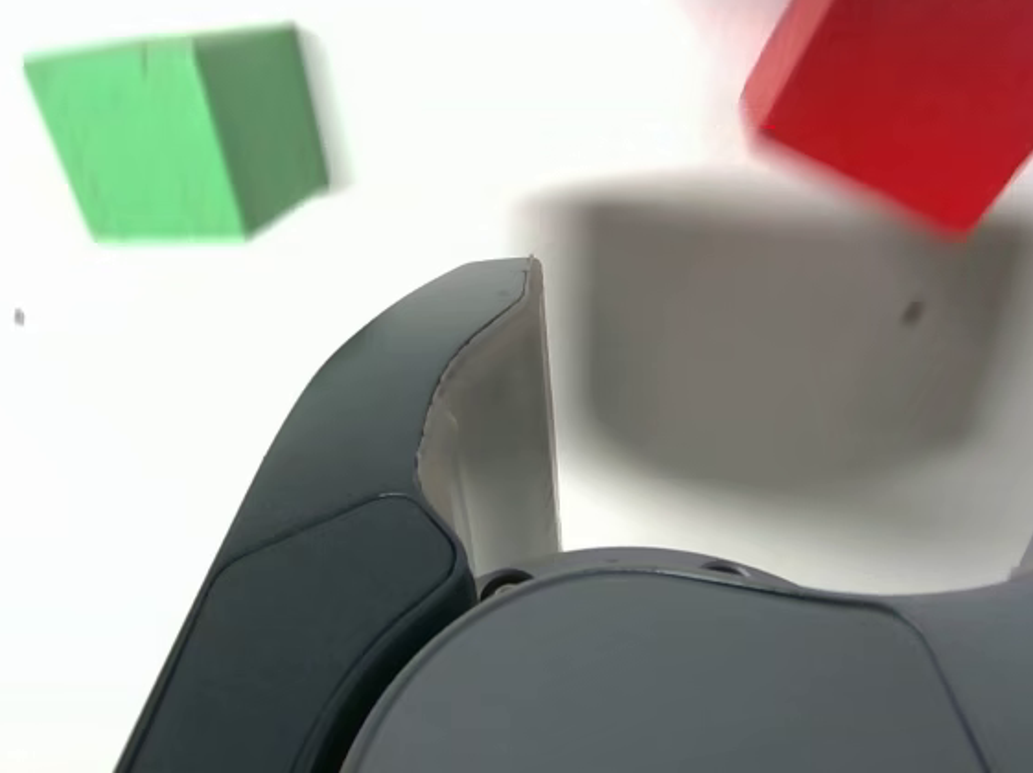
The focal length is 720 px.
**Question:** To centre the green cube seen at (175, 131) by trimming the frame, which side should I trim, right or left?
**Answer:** Right

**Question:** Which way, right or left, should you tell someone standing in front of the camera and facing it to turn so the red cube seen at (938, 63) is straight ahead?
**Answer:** Left

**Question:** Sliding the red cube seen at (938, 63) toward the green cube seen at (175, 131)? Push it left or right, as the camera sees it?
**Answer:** Left

